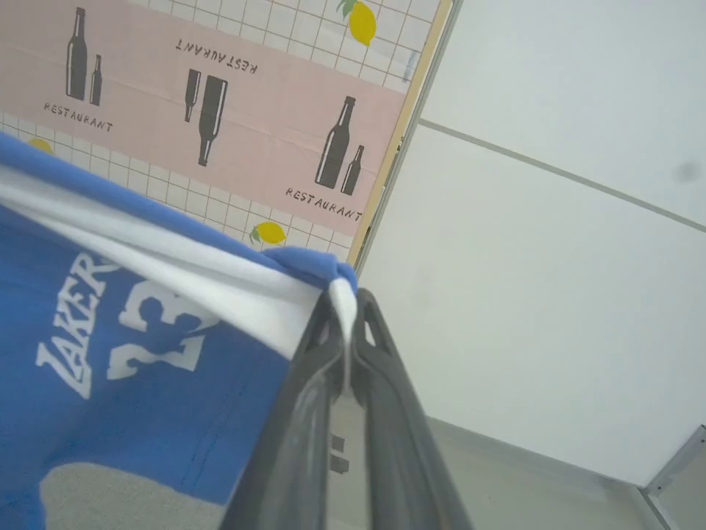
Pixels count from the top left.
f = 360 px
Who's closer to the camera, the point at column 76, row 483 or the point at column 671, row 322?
The point at column 76, row 483.
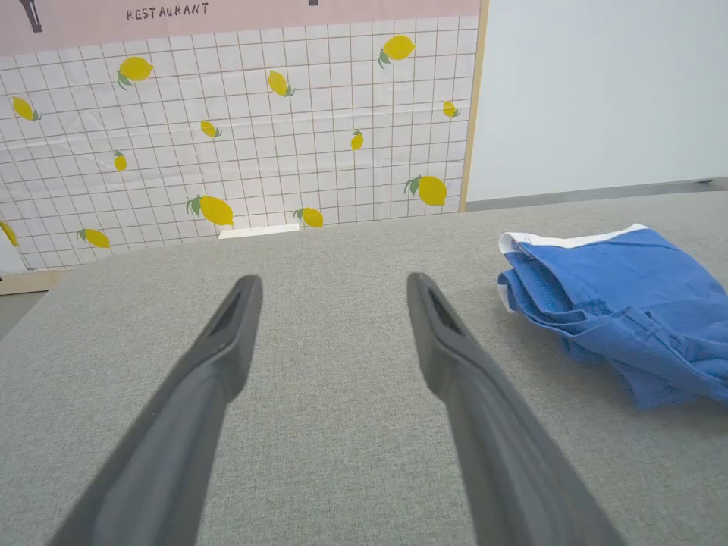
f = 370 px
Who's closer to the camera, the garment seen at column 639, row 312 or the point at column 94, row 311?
The garment seen at column 639, row 312.
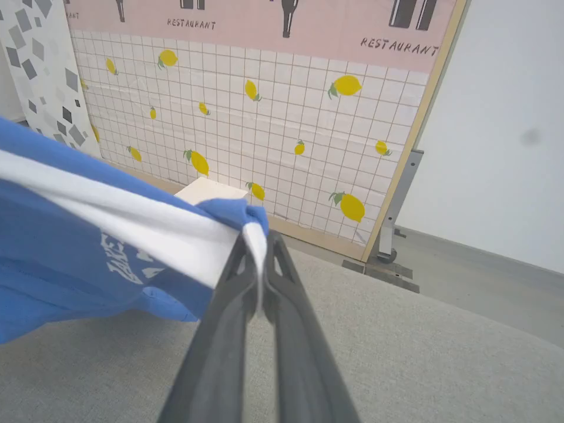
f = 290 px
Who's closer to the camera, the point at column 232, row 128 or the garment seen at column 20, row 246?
The garment seen at column 20, row 246.
